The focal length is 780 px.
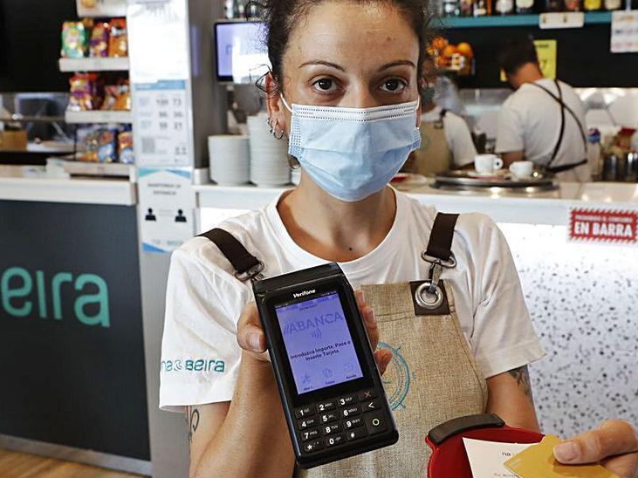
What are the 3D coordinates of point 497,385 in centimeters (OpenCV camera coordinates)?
(30, 25, 130)

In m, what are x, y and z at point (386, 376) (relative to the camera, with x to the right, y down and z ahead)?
(0.11, 0.23, 1.32)

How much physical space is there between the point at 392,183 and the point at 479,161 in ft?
1.16

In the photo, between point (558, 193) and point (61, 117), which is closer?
point (558, 193)

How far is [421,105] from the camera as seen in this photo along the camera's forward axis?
1399mm

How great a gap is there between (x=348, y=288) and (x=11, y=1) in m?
6.80

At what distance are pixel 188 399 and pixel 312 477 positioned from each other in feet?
0.77

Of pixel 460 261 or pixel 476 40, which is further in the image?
pixel 476 40

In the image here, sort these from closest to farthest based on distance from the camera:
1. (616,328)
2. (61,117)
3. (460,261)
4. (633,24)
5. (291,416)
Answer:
(291,416), (460,261), (616,328), (633,24), (61,117)

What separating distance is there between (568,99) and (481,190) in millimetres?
1851

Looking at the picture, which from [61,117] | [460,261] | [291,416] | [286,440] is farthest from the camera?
[61,117]

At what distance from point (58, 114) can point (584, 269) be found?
5409mm

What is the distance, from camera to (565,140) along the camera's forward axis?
424cm

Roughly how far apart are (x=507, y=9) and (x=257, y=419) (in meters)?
5.03

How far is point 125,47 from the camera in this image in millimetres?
3070

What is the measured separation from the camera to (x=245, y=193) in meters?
2.86

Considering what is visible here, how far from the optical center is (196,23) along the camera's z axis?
2.85 m

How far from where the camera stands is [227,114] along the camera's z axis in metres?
3.15

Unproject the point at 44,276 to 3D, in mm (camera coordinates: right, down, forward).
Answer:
(-1136, 154, 3306)

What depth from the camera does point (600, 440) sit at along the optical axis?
904mm

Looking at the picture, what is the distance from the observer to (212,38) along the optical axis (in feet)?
9.62

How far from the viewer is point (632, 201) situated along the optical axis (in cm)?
247

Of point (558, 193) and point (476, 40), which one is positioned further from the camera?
point (476, 40)
